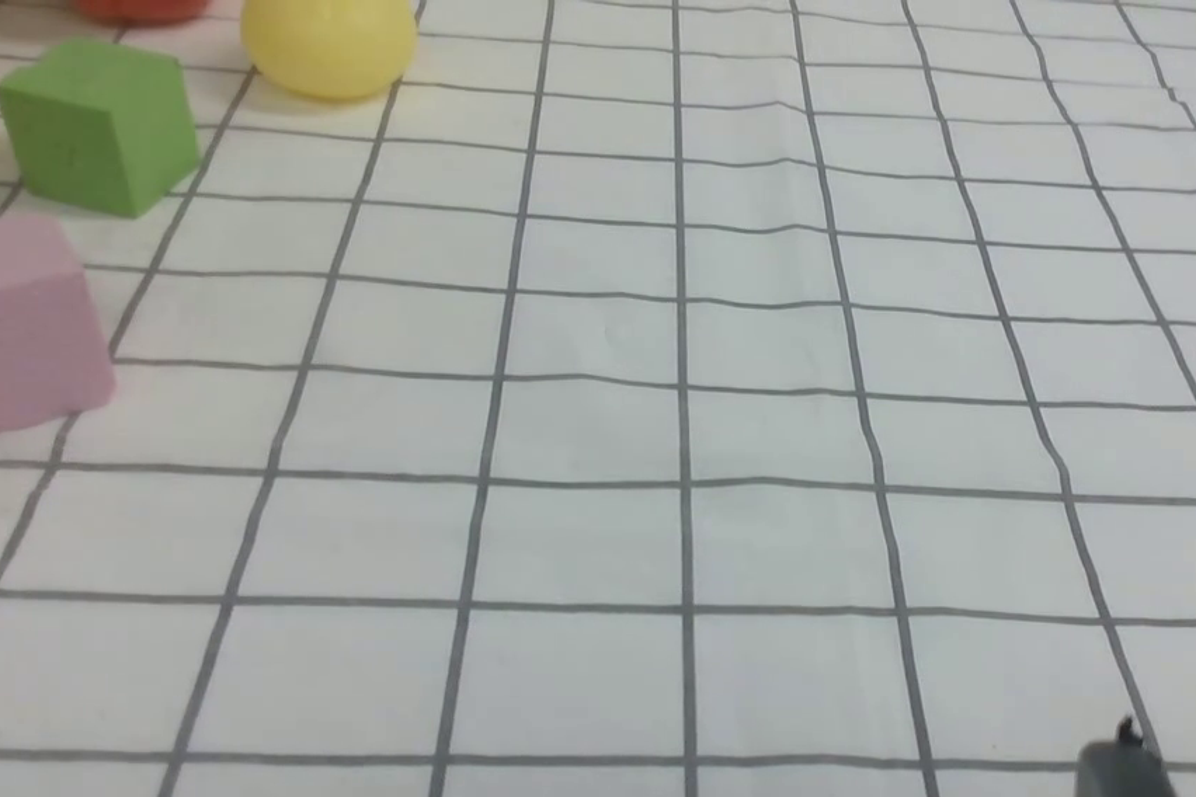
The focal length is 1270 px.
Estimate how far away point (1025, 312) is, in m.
0.392
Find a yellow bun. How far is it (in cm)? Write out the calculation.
Location: (331, 47)
Opposite edges: (247, 50), (413, 50)
Span in pixels = 413 − 247 = 166 px
Physical span ≈ 5.4 cm
Depth = focal length × physical span / span in pixels = 1270 × 5.4 / 166 = 41.3 cm
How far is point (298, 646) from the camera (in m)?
0.275
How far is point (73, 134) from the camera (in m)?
0.365
